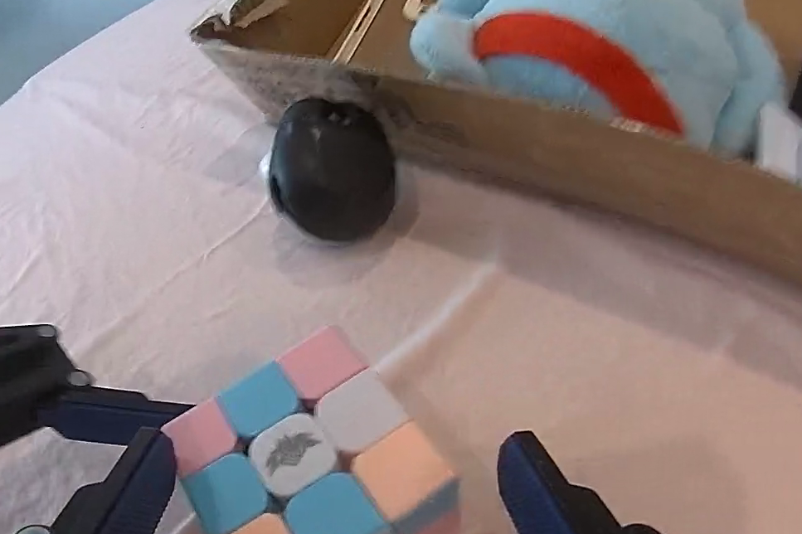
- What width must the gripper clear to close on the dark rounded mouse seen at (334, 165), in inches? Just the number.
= 2.1
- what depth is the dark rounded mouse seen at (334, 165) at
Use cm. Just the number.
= 20.2
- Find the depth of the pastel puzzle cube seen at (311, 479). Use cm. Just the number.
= 10.8
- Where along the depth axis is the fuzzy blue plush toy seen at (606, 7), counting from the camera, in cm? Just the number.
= 15.0
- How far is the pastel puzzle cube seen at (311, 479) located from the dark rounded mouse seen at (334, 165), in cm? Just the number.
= 13.2
